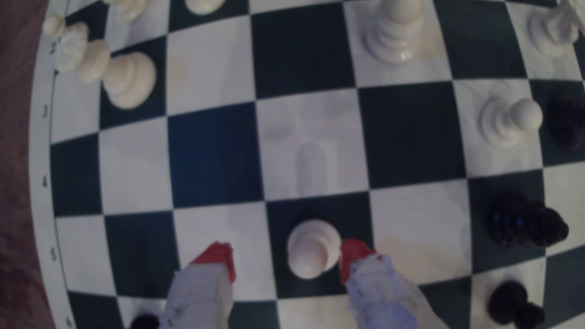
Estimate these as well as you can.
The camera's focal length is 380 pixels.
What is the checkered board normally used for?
It is normally used for playing chess.
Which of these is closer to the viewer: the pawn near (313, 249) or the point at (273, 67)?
The pawn near (313, 249)
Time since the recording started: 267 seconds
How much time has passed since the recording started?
267 seconds
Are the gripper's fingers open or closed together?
The gripper's fingers are open, with a gap between them.
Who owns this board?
The photo doesn't show who owns the board, so I can't tell.
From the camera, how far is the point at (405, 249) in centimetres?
Roughly 12.7 centimetres
